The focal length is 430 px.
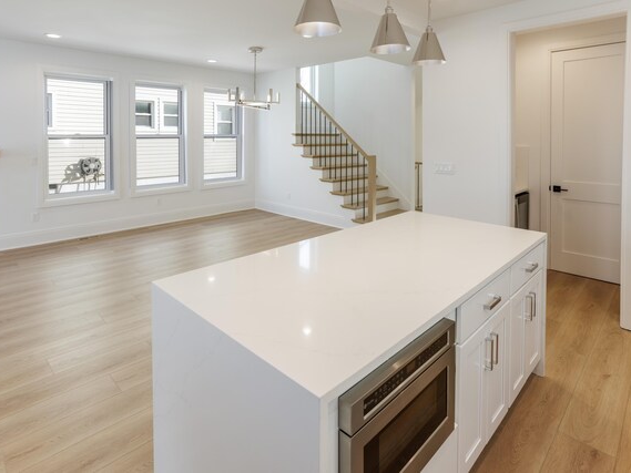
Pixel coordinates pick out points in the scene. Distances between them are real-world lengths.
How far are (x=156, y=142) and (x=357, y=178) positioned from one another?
3.42 m

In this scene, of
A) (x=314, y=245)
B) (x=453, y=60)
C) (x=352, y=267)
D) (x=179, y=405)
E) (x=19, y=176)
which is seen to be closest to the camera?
(x=179, y=405)

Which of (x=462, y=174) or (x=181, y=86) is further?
(x=181, y=86)

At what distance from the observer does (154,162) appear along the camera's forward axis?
7.15 metres

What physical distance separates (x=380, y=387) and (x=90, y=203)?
20.7 feet

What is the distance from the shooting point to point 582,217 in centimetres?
445

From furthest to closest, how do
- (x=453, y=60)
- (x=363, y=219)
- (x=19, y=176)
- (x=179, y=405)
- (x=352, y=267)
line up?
(x=363, y=219) → (x=19, y=176) → (x=453, y=60) → (x=352, y=267) → (x=179, y=405)

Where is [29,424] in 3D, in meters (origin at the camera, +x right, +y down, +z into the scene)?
(-1.42, 0.94, 2.14)

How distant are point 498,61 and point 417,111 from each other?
13.1 ft

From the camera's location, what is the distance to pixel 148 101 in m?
6.98

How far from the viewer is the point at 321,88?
8.87 m

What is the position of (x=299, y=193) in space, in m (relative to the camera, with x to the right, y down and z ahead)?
(-0.27, -0.76, 7.66)

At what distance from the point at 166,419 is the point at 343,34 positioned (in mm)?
4825

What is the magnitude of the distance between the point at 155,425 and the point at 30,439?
89cm

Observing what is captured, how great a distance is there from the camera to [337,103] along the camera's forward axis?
8767 mm

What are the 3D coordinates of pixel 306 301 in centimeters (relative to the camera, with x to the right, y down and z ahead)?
(-3, 22, 146)

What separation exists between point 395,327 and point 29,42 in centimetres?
632

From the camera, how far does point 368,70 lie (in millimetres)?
8057

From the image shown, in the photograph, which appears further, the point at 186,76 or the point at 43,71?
the point at 186,76

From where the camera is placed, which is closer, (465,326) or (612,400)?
(465,326)

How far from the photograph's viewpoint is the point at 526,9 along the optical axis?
3730 mm

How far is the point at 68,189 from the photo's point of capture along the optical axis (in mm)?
6262

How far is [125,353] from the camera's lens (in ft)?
9.45
